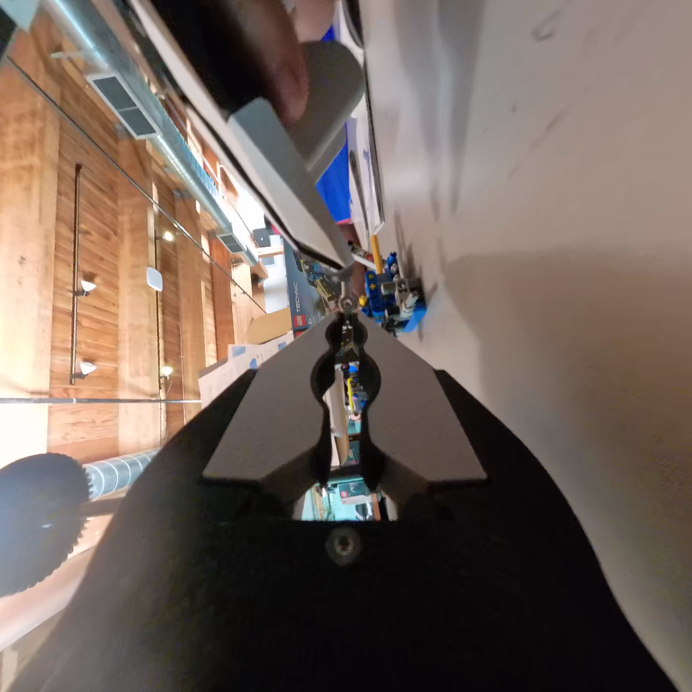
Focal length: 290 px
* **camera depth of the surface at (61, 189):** 3.0 metres
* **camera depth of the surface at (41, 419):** 2.2 metres
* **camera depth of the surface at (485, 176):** 0.1 metres
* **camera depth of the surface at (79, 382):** 2.8 metres
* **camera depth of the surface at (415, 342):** 0.2 metres
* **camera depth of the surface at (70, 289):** 2.9 metres
